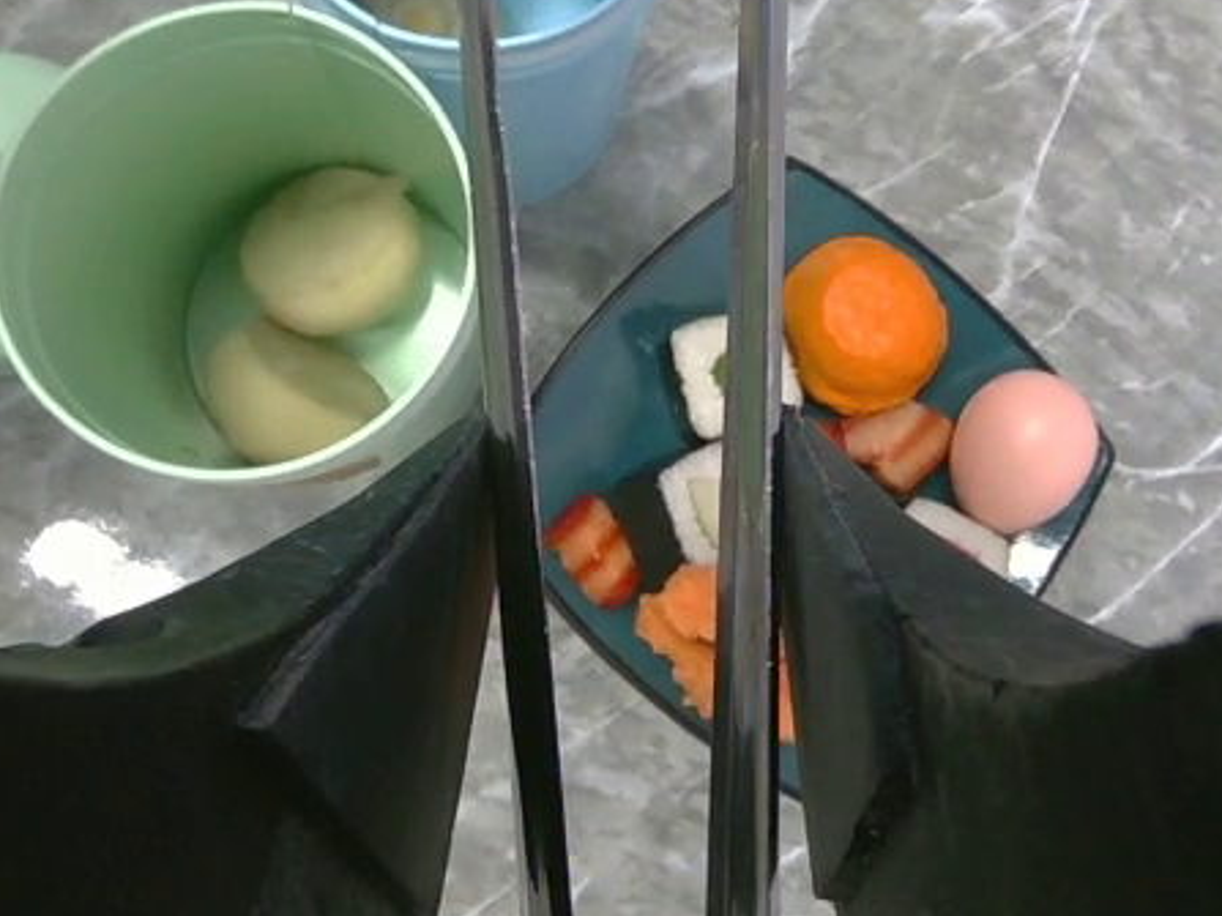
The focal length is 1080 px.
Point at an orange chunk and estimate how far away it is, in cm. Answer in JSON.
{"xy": [865, 324], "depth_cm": 37.0}
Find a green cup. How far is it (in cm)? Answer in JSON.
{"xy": [80, 187], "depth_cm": 25.5}
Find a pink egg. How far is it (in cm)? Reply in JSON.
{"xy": [1023, 447], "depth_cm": 36.6}
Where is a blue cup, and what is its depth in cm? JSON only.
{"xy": [572, 66], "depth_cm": 28.0}
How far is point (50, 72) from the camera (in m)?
0.361
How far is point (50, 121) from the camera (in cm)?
23.4
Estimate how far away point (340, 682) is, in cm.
8.1
